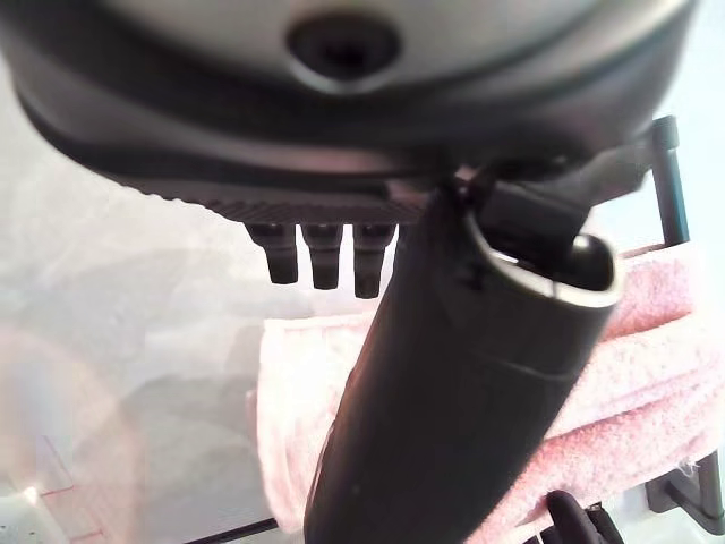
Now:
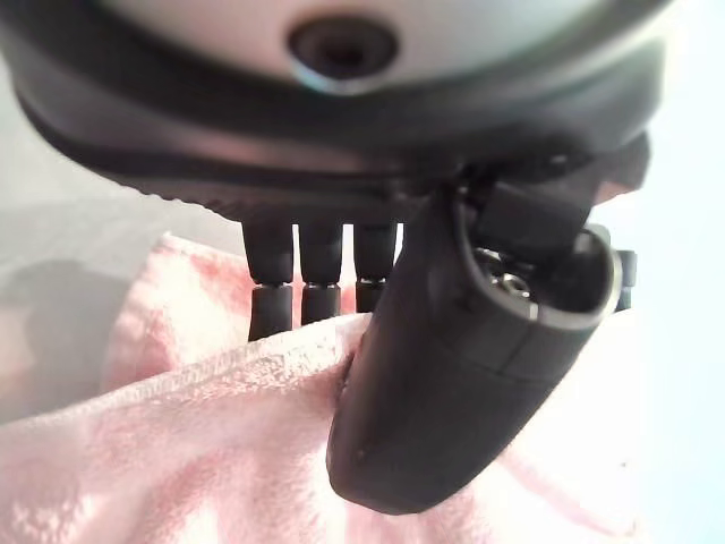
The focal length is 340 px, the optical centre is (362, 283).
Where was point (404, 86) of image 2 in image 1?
on the gripper
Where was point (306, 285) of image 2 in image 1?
moved
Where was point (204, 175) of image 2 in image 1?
on the gripper
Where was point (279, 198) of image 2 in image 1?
on the gripper
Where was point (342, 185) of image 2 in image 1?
on the gripper
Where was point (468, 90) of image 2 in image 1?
on the gripper
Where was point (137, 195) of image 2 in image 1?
on the gripper
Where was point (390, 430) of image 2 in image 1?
on the gripper
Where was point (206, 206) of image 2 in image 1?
on the gripper
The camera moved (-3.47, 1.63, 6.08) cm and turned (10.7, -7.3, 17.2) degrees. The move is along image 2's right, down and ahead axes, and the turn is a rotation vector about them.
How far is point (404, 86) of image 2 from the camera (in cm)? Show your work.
Same point in image 1: it moves with the camera, so can't triangulate
Estimated depth ≈ 4.8 cm
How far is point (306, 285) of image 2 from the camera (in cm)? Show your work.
Same point in image 1: it moved, so can't triangulate
Estimated depth ≈ 6.1 cm
